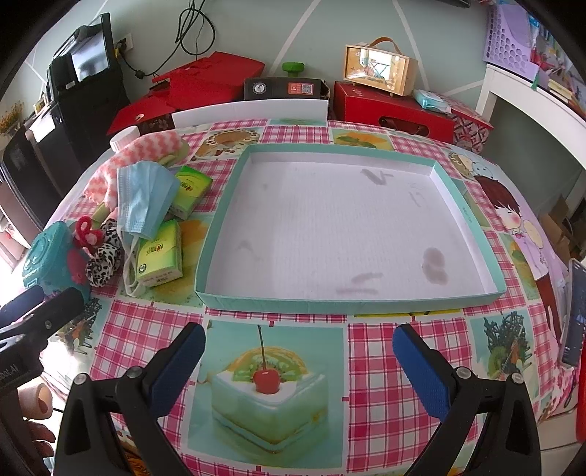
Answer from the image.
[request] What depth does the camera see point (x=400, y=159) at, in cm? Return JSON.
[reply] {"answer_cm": 28.8}
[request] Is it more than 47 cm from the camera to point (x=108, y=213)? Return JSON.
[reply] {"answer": false}
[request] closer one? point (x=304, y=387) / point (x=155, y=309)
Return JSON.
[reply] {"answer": "point (x=304, y=387)"}
